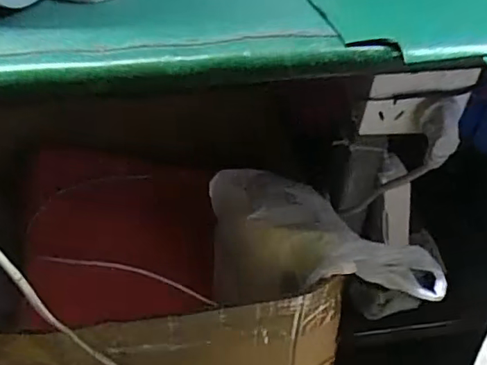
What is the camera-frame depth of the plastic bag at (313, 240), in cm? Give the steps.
Edges: (214, 276), (443, 271)
True size parallel to the image plane ≈ 23.1 cm
Size in the image = sqrt((443 - 214)^2 + (276 - 271)^2) = 229 px
Focal length ≈ 540 px
Distance = focal length * true size / size in the image = 540 * 23.1 / 229 = 54.5 cm
